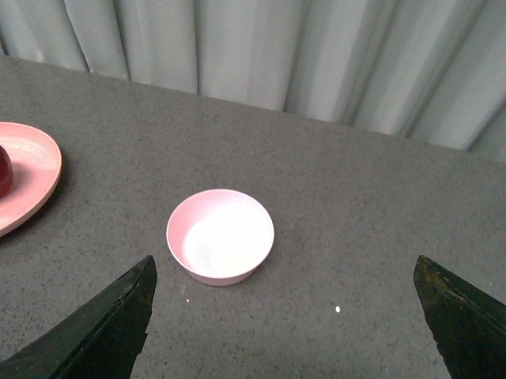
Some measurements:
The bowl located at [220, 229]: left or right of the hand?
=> Left, no doubt.
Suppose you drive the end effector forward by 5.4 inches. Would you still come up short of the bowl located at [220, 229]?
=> yes
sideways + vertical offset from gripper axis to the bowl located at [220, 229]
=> Shift 2.1 inches left and 6.9 inches down.
